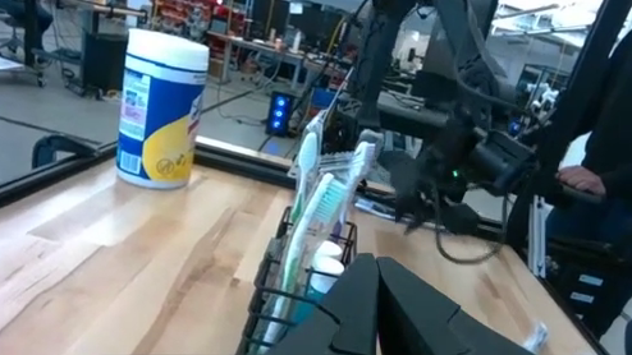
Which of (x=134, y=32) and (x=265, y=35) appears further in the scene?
(x=265, y=35)

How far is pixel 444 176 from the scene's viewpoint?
0.608 meters

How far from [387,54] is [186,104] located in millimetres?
327

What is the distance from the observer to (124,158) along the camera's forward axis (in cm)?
65.4

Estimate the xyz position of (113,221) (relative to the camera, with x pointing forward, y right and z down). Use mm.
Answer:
(544, -261, 58)

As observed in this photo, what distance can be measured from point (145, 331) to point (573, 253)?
0.866m

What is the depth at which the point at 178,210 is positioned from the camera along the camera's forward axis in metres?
0.622

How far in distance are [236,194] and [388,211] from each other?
306mm

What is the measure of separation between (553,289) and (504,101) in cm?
36.6

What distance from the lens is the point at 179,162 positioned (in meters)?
0.670

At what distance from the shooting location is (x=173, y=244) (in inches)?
20.86

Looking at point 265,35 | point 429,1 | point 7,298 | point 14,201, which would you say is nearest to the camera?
point 7,298

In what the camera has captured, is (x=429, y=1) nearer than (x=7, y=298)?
No

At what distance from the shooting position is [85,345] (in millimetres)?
350

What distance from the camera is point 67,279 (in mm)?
421

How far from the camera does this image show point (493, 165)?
0.545 metres

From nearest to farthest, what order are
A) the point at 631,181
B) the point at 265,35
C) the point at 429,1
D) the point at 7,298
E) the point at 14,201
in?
the point at 7,298 → the point at 14,201 → the point at 429,1 → the point at 631,181 → the point at 265,35

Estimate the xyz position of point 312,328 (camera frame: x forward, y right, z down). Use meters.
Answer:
(0.066, 0.000, 0.025)

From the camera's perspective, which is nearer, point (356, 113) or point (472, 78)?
point (472, 78)

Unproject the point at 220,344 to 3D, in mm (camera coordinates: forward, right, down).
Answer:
(387, -90, 158)

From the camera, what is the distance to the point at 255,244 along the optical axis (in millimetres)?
583

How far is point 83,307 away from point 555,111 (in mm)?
799

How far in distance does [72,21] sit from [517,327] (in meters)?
4.996
